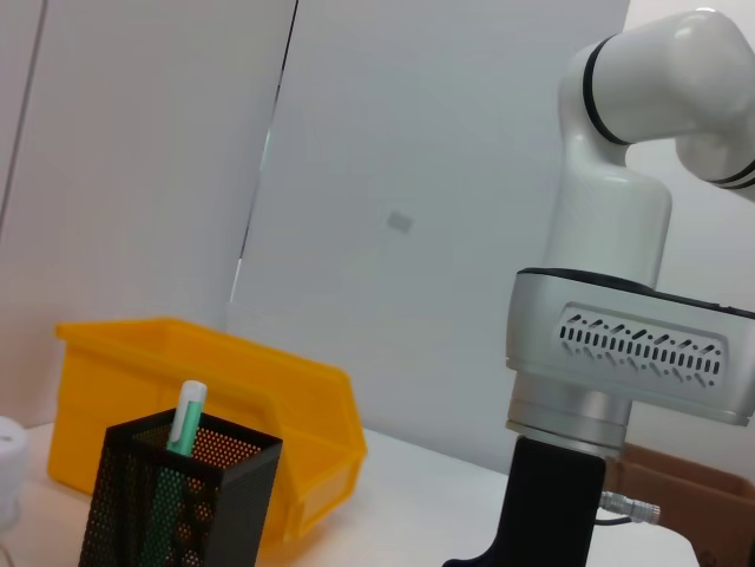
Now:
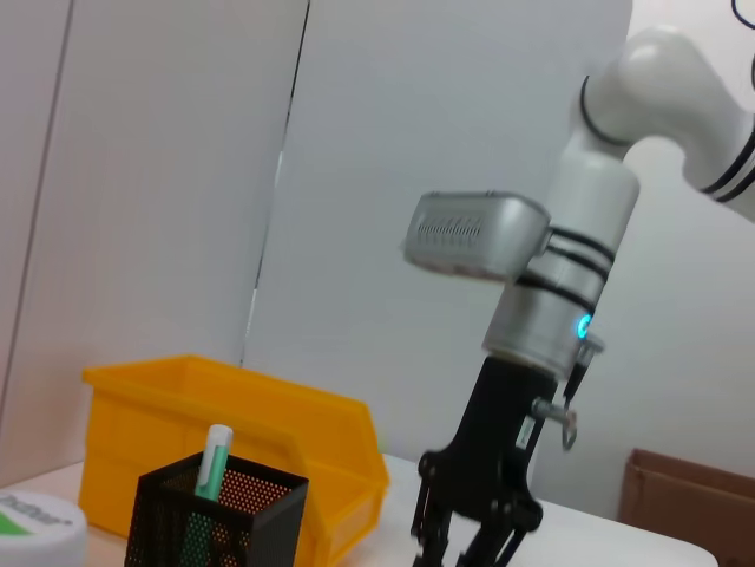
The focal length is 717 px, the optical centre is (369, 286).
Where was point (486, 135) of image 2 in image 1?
[481, 110]
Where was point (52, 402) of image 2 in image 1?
[26, 359]
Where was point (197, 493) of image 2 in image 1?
[169, 448]
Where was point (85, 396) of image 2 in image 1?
[60, 355]
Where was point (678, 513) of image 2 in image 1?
[655, 504]
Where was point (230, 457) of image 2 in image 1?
[204, 415]
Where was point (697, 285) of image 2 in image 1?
[684, 279]
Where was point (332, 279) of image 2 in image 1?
[318, 251]
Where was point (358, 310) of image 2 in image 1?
[343, 283]
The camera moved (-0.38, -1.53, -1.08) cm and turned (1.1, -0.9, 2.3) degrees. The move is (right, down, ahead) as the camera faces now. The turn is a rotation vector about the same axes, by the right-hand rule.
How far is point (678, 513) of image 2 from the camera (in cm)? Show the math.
Match in image 1: (655, 504)
Lens distortion: small
Corrected for the turn = (655, 504) rotated by (-1.1, 0.9, -2.3) degrees = (679, 509)
Shift in y = 509 − 513 = -4 px, too small to triangulate
Depth ≈ 247.6 cm
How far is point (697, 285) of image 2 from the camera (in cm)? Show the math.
Match in image 1: (684, 279)
Lens distortion: small
Corrected for the turn = (684, 279) rotated by (-1.1, 0.9, -2.3) degrees = (697, 280)
Shift in y = 280 − 285 = -5 px, too small to triangulate
Depth ≈ 279.4 cm
